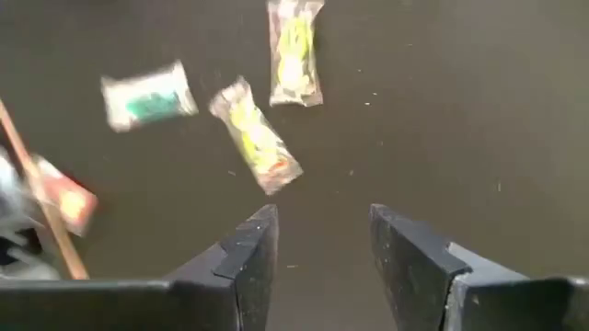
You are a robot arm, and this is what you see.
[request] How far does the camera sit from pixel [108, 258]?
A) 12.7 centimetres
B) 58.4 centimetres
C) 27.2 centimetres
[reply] C
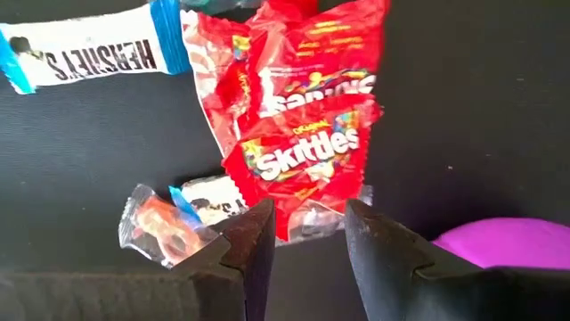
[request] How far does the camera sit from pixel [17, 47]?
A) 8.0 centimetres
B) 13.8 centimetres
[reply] B
